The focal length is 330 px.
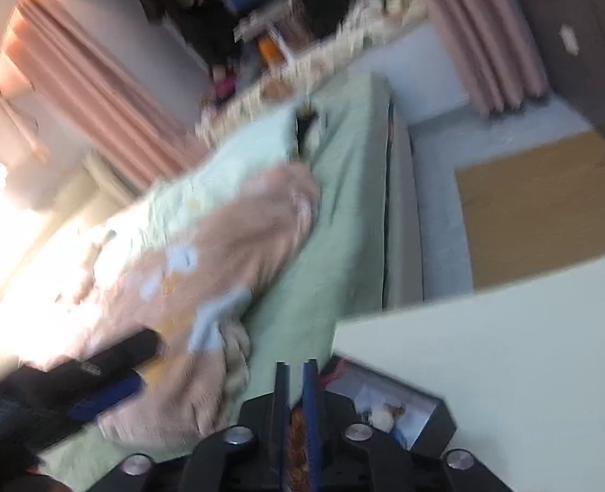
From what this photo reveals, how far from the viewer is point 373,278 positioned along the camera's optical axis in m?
0.524

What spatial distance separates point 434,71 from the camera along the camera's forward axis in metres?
1.388

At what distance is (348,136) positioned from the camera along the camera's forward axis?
33.23 inches

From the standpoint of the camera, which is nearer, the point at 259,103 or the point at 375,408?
the point at 375,408

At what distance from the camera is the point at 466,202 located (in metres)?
1.078

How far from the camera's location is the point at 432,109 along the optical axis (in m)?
1.535

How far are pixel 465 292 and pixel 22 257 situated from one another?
2.368m

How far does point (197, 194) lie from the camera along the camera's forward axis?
0.971m

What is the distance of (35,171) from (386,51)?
235.5cm

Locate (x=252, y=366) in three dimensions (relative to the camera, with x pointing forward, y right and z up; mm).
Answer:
(401, -63, -153)

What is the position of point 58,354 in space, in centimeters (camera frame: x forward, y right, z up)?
(103.8, -100.7, -41.6)

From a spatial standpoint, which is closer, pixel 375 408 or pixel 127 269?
pixel 375 408

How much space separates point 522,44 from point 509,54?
3.60 inches

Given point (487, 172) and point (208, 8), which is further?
point (208, 8)

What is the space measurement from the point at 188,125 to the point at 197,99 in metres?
0.330

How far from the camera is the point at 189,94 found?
2153mm

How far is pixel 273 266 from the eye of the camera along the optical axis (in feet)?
1.736

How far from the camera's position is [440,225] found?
1.080 meters

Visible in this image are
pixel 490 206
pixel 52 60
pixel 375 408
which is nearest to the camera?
pixel 375 408

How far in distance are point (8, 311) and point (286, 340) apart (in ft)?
6.584

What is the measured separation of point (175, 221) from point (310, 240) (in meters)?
0.655

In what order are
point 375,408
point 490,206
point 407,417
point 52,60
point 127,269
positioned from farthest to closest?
point 52,60
point 127,269
point 490,206
point 375,408
point 407,417

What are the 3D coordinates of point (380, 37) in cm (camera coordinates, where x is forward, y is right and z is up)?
(134.3, 38.0, 101.4)
